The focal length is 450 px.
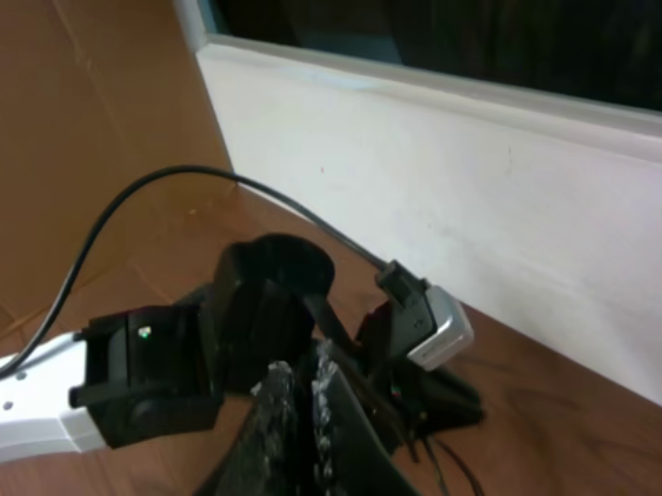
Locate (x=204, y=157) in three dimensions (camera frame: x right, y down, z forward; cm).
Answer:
(-31.1, -22.2, 107.7)

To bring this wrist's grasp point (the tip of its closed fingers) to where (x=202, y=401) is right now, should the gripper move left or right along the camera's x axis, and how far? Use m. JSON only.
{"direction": "left", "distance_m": 0.072}

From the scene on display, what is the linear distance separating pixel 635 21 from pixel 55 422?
0.596 meters

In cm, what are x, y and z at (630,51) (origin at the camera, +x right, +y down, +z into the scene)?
(30.3, -20.0, 47.4)

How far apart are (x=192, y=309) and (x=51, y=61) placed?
28.12 inches

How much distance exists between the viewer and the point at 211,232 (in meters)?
1.061

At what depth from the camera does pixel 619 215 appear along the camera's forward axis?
1.710 feet

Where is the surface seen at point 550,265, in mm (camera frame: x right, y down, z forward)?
(297, 23, 630)

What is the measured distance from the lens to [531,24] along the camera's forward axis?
1.705 ft

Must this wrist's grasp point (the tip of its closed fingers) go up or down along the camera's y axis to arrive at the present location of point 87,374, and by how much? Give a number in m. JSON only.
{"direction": "down", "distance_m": 0.042}

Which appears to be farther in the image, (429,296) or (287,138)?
(287,138)

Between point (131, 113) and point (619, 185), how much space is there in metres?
0.862

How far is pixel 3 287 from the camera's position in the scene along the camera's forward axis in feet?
2.848

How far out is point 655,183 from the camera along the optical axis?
47.4 centimetres

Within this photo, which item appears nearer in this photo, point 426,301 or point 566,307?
point 426,301

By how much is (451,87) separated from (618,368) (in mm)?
457

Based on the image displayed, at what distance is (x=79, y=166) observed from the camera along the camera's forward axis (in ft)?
2.873

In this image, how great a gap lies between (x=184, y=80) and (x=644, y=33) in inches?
32.22

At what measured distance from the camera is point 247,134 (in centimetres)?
100.0

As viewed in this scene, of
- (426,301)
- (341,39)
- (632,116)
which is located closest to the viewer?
(426,301)

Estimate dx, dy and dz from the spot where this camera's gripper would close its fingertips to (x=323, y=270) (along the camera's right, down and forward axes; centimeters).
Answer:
(0.2, -2.0, 19.9)

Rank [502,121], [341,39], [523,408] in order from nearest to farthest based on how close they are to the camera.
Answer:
[502,121] → [523,408] → [341,39]

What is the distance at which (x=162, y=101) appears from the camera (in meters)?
0.942

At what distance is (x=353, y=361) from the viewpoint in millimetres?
331

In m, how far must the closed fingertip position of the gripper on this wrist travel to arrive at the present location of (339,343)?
0.225

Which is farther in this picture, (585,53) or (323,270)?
(585,53)

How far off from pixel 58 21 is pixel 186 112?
303 millimetres
